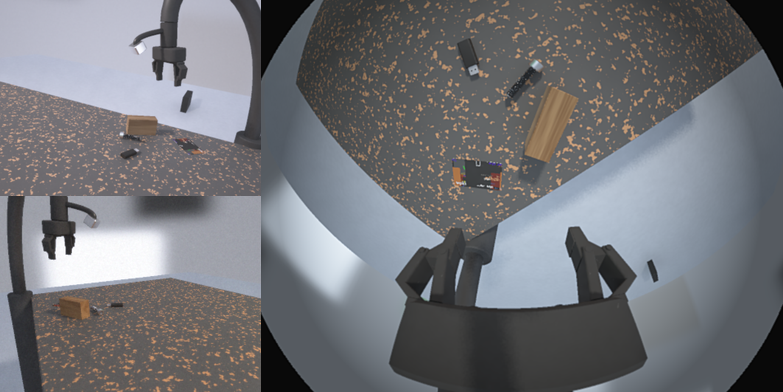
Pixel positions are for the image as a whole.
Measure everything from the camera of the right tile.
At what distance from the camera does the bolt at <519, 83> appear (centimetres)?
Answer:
It's roughly 19.0cm from the lens.
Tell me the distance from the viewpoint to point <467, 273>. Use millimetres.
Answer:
Depth: 350mm.
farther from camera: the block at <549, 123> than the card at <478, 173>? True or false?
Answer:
false
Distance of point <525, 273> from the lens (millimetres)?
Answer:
About 2070mm.
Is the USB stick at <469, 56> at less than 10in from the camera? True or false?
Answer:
true
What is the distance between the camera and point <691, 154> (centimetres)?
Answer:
The depth is 97.3cm.
